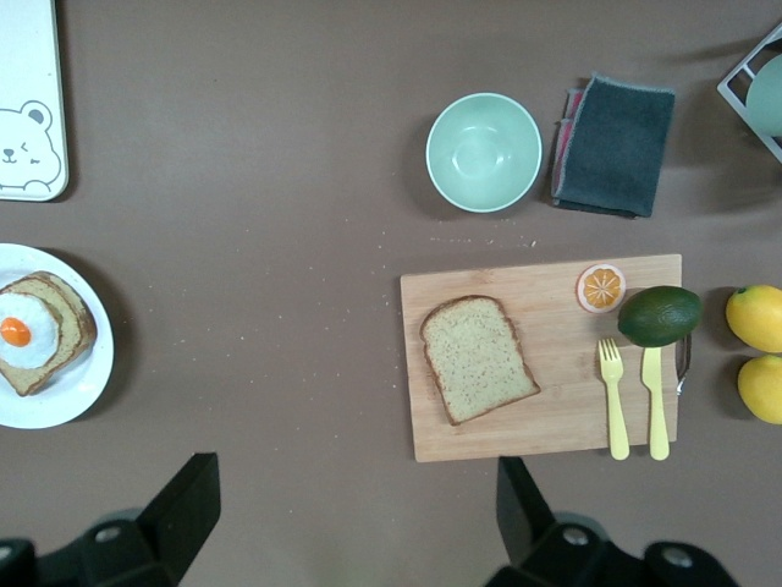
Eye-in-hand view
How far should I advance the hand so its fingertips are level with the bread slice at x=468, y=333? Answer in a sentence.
Along the tool axis, the bread slice at x=468, y=333 sits beyond the tool tip by 14.9 inches.
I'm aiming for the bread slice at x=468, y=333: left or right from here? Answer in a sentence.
Horizontally, the bread slice at x=468, y=333 is offset from the gripper to the right.
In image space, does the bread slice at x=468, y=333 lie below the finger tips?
No.
